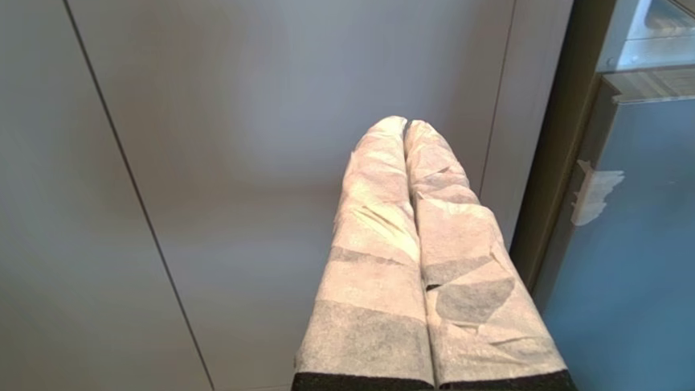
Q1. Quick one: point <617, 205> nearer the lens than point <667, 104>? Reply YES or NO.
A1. NO

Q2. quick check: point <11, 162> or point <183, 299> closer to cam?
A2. Point <11, 162> is closer.

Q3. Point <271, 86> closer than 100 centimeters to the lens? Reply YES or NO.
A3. YES

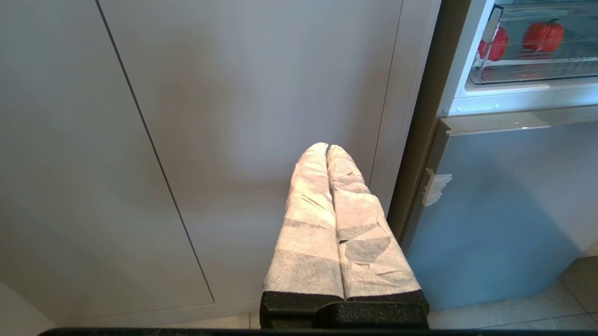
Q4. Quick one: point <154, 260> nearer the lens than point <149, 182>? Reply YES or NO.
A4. NO

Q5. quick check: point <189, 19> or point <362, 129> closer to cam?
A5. Point <189, 19> is closer.

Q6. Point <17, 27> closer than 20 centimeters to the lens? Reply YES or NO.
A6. NO

